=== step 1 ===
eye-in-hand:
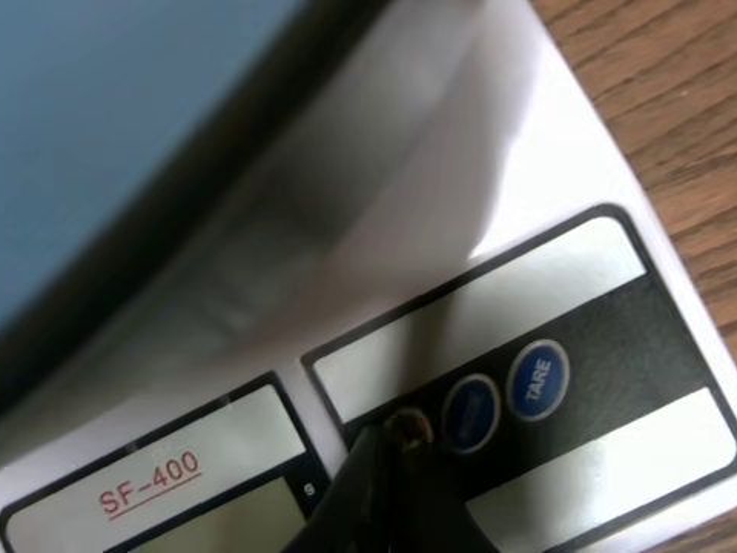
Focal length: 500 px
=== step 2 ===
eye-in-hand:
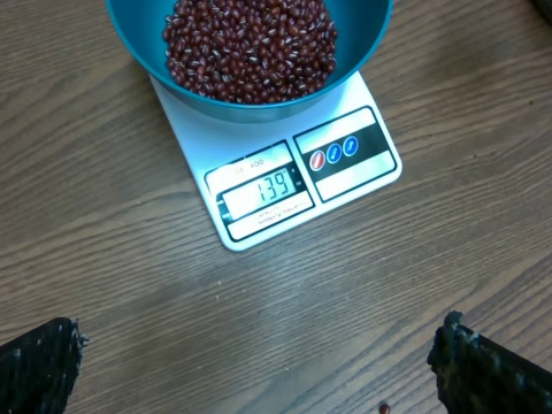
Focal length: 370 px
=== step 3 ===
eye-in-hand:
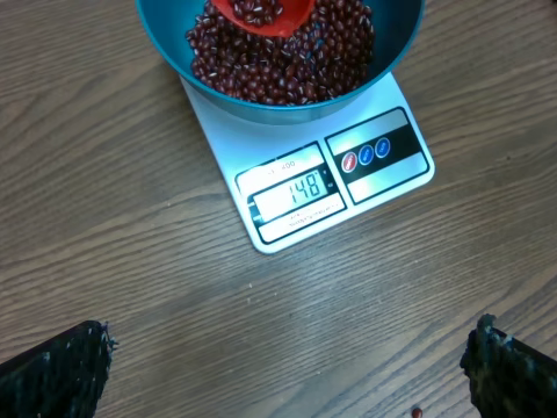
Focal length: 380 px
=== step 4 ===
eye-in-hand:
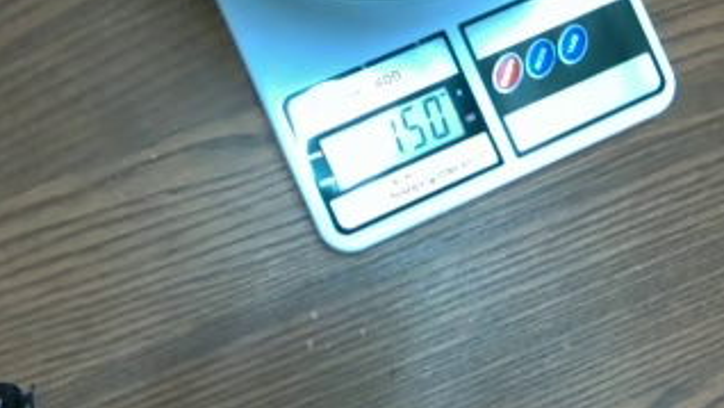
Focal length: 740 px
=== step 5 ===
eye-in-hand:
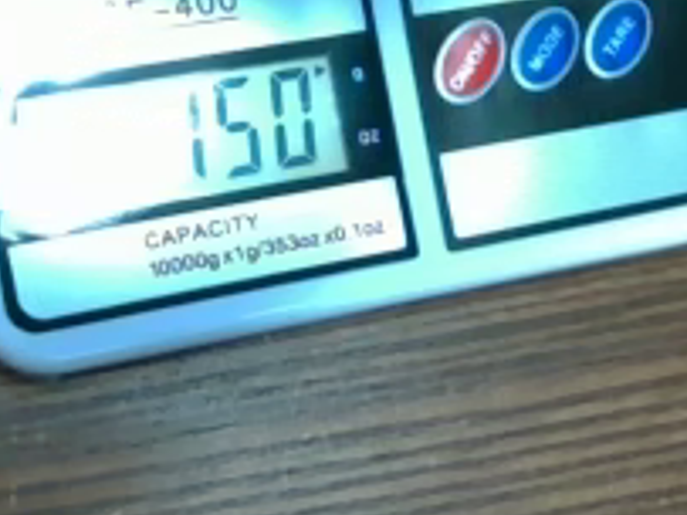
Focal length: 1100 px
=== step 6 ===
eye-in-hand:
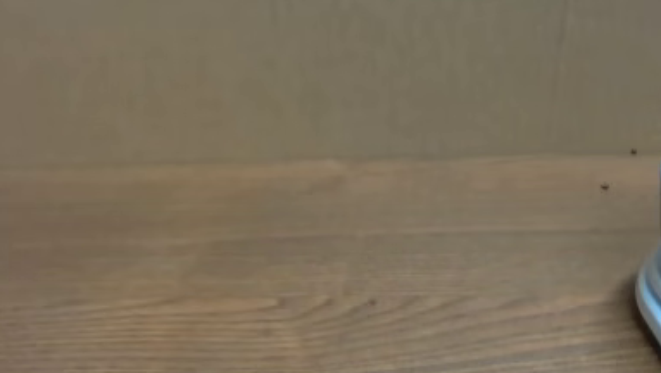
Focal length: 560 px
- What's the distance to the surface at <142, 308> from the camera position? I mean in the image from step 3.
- approximately 27.8 cm
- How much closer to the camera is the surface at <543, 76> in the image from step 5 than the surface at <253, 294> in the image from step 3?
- 8.6 cm
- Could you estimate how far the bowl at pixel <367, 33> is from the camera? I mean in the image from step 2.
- approximately 23.8 cm
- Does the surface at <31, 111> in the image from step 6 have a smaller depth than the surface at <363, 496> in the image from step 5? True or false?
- false
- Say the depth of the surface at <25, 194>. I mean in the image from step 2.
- approximately 27.8 cm
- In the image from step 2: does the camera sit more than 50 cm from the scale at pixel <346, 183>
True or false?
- false
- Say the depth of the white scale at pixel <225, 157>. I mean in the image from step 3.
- approximately 28.0 cm
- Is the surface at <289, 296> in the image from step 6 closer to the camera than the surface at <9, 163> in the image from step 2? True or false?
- false
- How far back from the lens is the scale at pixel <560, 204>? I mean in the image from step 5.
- approximately 19.6 cm
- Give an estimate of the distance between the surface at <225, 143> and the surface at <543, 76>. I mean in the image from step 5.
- approximately 5.8 cm
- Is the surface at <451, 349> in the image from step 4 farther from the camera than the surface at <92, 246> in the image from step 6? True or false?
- false
